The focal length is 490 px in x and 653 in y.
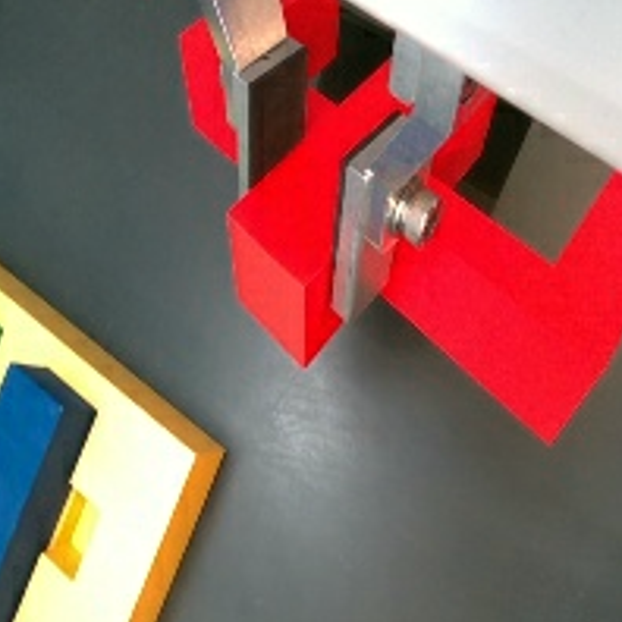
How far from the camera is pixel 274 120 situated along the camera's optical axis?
0.153 metres

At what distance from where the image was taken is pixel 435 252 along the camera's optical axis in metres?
0.151

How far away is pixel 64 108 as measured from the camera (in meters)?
0.350

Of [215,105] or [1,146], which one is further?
[1,146]

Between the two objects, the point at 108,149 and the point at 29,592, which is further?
the point at 108,149

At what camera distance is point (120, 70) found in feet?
1.137

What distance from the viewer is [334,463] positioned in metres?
0.292

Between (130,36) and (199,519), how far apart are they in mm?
257

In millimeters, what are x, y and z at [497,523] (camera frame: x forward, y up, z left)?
(275, -89, -104)

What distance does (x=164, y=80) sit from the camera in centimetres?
34.0

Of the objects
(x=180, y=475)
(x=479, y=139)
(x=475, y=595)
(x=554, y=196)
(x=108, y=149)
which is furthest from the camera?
(x=108, y=149)

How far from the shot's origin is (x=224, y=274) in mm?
316

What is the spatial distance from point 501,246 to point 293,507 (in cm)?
18.8

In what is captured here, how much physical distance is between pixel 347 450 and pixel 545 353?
0.552 ft

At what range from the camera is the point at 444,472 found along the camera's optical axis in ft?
0.927

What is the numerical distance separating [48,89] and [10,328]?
0.154 metres

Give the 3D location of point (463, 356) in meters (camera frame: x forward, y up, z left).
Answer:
(0.151, -0.010, -0.046)

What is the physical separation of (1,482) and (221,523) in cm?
12.3

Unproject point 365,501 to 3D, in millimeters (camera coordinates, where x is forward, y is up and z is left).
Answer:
(286, -84, -32)

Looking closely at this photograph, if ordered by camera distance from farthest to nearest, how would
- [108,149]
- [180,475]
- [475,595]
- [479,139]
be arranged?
1. [108,149]
2. [475,595]
3. [180,475]
4. [479,139]

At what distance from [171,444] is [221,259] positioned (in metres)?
0.103

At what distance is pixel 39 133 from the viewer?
351mm

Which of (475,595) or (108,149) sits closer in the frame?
(475,595)
